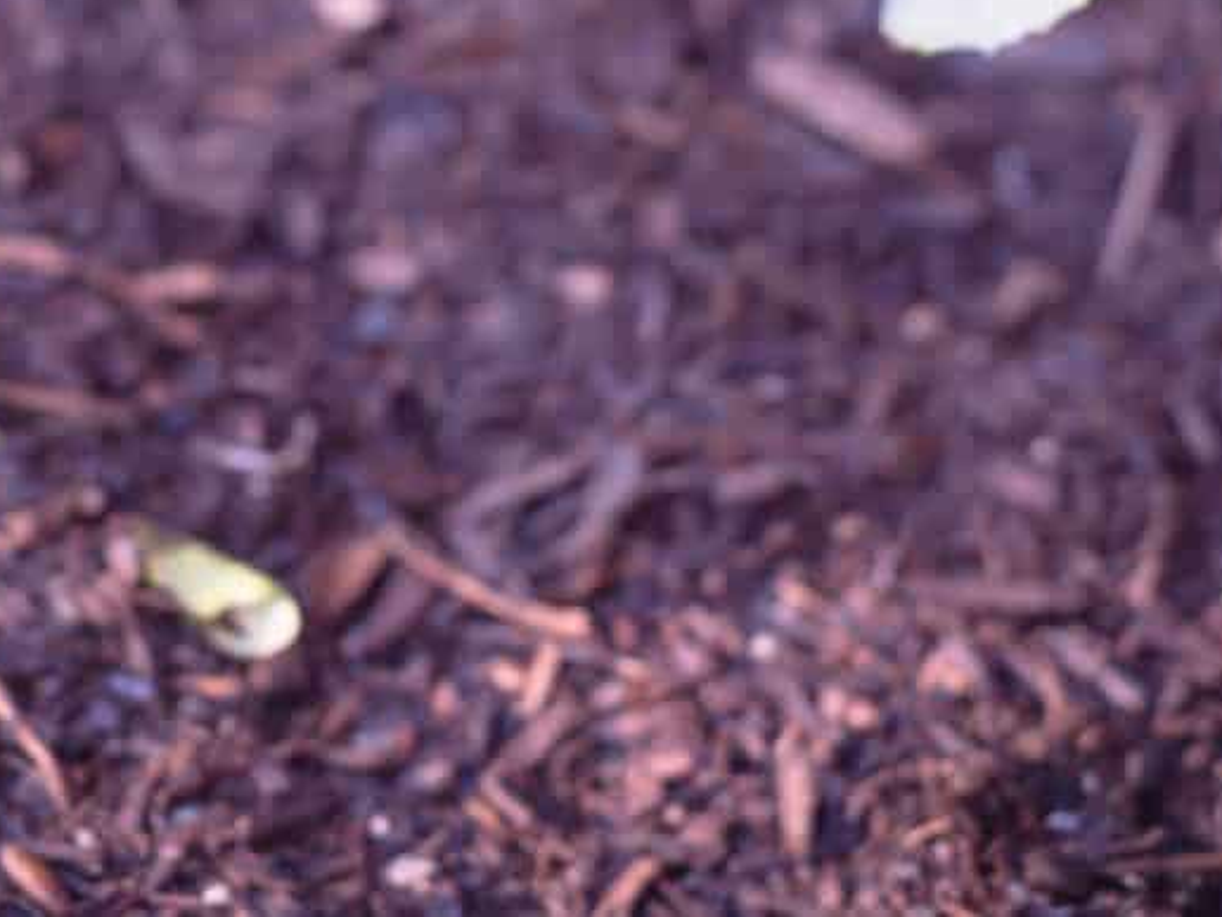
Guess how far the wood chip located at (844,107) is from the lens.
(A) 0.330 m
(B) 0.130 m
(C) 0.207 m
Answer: A
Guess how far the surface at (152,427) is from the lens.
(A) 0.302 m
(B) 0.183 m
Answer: A
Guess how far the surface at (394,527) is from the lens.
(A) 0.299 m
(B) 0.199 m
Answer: A
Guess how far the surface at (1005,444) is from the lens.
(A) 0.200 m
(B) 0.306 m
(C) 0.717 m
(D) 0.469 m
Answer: B
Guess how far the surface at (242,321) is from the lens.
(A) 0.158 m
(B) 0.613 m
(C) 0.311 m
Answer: C
